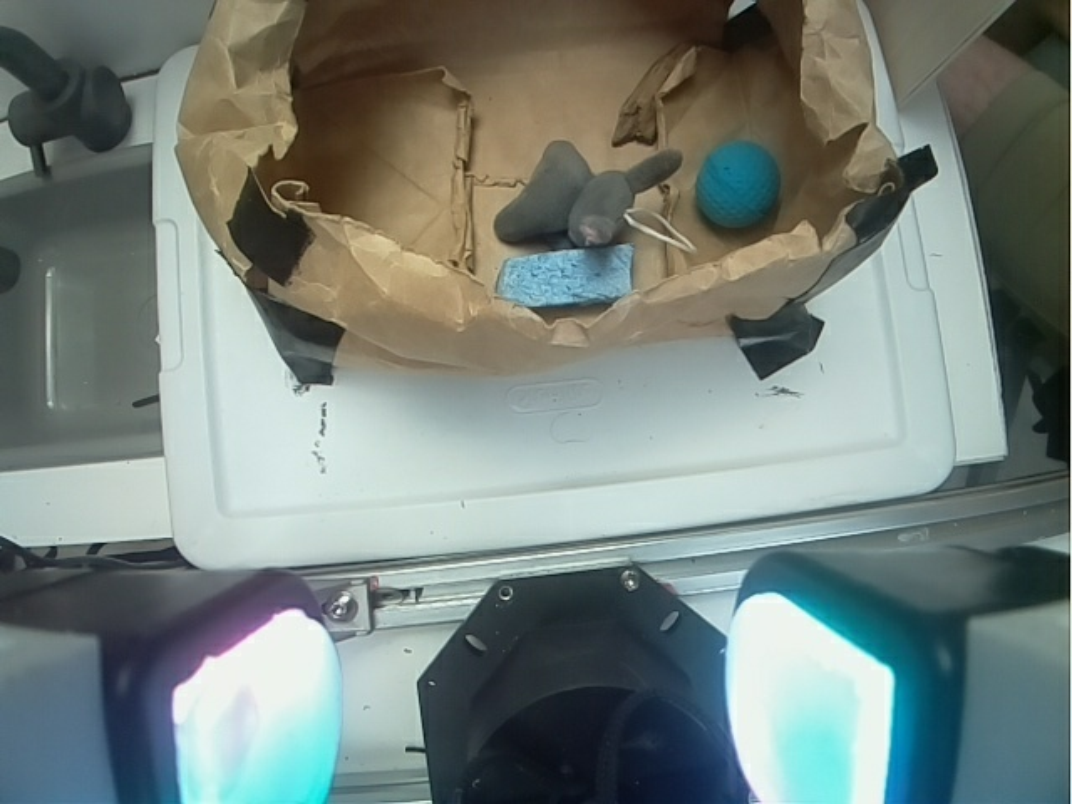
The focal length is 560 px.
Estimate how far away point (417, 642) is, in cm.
28.1
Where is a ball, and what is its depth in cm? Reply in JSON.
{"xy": [741, 183], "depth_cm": 25.8}
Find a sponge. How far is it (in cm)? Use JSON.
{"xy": [566, 273], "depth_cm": 26.9}
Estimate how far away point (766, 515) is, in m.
0.280
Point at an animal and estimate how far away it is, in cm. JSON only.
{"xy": [580, 193], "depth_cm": 26.0}
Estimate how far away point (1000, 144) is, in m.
0.298
